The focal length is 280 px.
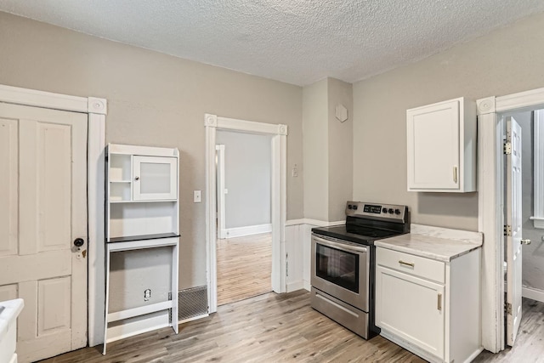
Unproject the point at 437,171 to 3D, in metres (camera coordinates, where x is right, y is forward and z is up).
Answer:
(1.42, 2.40, 0.09)

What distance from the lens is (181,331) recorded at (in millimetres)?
2643

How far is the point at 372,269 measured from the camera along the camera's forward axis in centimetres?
254

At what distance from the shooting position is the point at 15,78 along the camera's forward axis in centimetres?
213

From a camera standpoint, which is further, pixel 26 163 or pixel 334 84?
pixel 334 84

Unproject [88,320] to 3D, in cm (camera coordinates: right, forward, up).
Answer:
(-157, 239, -120)

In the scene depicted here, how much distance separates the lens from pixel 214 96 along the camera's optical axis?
3041mm

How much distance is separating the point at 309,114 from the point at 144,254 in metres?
2.52

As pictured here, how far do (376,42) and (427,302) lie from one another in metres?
2.22

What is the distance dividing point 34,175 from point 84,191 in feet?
1.17

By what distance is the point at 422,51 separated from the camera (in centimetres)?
267

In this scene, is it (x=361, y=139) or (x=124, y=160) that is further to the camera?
(x=361, y=139)

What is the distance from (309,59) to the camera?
2865mm

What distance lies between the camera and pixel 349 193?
357 centimetres

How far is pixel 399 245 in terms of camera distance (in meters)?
2.38

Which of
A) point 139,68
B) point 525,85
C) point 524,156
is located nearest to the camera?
point 525,85

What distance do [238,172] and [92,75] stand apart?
4.71m

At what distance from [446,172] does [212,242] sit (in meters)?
2.32

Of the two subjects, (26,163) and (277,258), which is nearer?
(26,163)

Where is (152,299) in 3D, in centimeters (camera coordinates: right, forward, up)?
(-115, 269, -114)

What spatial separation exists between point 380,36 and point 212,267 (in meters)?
2.75

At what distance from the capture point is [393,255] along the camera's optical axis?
238 cm

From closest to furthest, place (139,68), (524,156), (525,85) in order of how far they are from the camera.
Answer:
(525,85)
(139,68)
(524,156)
